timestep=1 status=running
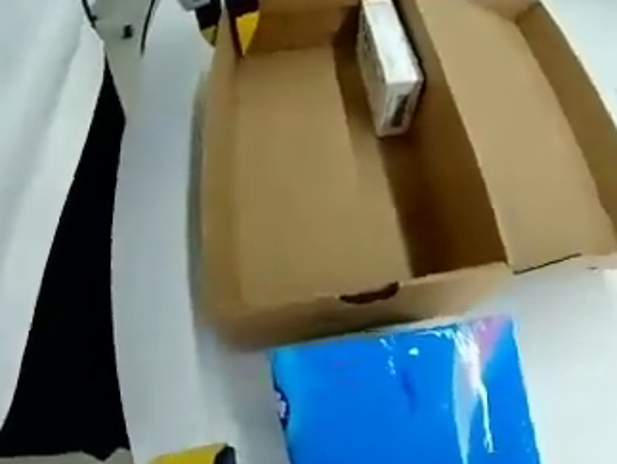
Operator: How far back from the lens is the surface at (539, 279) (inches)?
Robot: 10.9 inches.
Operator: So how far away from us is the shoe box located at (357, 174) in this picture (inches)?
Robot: 12.5 inches.
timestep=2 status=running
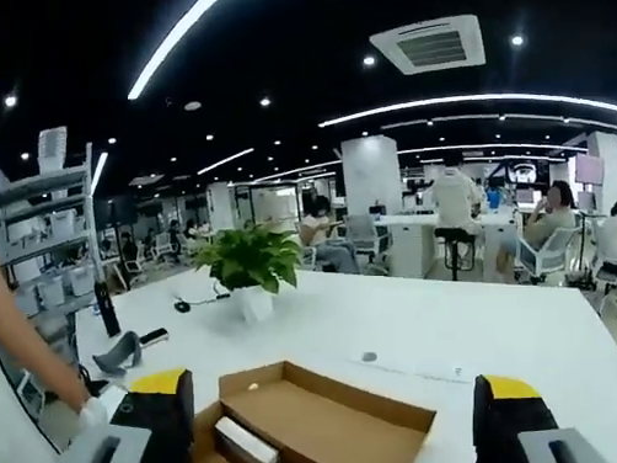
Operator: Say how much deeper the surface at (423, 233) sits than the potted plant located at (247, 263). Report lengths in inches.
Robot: 86.7 inches.
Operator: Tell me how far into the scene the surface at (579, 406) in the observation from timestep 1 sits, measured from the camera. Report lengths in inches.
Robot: 9.1 inches.
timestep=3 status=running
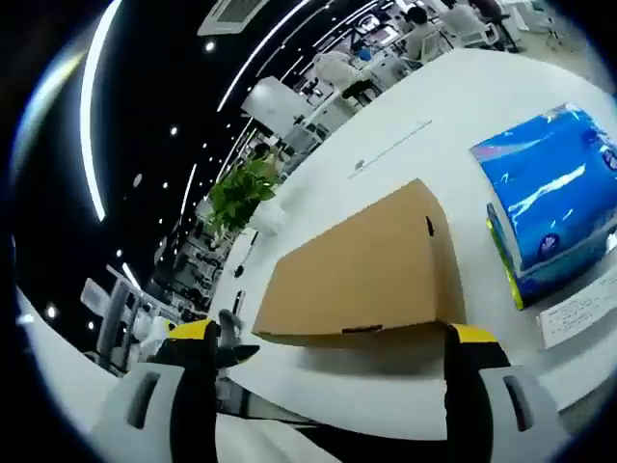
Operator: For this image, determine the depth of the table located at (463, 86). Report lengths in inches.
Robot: 13.4 inches.
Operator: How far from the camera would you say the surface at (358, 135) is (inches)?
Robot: 28.2 inches.
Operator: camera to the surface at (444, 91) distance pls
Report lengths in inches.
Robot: 15.7 inches.
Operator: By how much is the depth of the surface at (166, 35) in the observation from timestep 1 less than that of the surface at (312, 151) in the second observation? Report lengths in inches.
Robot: 203.6 inches.
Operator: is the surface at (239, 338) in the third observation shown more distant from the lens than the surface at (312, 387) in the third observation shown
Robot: Yes.
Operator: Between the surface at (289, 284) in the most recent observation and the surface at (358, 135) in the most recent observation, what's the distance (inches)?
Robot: 25.6 inches.
